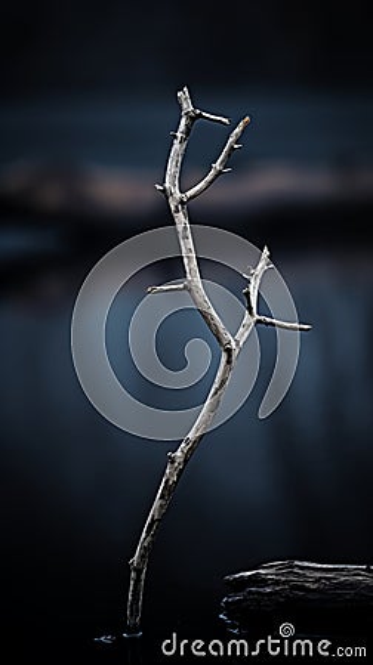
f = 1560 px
[INFO] the bare branch fork measured width: 0.18 meters
[INFO] the bare branch fork long side: 0.58 meters
[INFO] the bare branch fork depth from viewpoint: 1.73 meters
